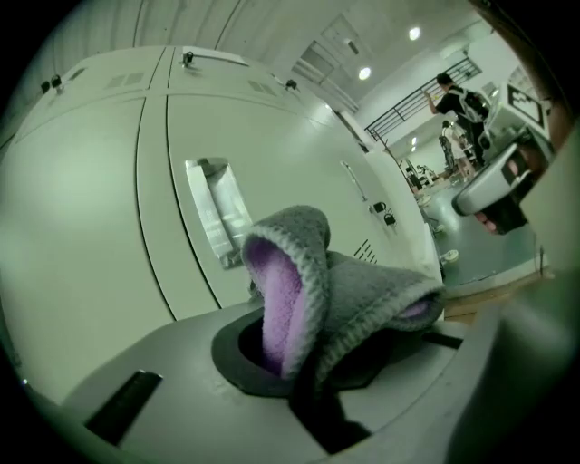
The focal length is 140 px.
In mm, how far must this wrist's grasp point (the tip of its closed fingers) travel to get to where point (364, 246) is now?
160

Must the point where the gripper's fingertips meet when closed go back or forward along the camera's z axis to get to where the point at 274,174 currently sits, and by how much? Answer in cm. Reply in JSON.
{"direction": "forward", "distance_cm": 4.3}

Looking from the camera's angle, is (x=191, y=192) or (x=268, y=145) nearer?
(x=191, y=192)

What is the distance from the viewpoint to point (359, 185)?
0.297m

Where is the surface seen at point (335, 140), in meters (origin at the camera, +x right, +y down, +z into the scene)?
(0.119, -0.249, 0.331)

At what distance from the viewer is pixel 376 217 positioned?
296mm

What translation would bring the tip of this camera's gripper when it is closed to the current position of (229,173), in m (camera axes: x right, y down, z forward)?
(-0.069, -0.109, 0.011)

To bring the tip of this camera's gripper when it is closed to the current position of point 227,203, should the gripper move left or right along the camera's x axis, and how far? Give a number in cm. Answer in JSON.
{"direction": "left", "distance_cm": 6.5}

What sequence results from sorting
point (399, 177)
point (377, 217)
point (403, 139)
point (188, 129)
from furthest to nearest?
point (403, 139) → point (399, 177) → point (377, 217) → point (188, 129)

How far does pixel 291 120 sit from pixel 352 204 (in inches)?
8.16

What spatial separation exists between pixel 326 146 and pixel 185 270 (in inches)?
13.00

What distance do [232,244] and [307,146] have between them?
217mm

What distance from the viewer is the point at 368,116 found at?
4215mm

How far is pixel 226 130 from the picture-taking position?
13.4 centimetres

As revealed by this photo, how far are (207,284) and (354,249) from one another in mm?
191

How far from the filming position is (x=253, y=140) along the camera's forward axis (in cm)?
15.4

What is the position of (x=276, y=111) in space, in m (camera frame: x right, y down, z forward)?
(-0.031, -0.235, 0.218)

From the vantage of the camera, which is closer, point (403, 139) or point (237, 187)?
point (237, 187)

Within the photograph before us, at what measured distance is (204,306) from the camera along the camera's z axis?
0.076 meters

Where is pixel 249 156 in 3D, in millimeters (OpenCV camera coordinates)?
(-49, -85, 142)

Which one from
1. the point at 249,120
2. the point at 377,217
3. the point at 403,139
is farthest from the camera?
the point at 403,139

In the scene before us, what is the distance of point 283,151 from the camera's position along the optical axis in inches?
7.04

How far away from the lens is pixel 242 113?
16.1 cm

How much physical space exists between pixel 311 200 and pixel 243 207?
0.091 metres

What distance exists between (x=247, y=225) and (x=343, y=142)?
0.423 m

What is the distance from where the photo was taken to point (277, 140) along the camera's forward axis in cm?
18.2
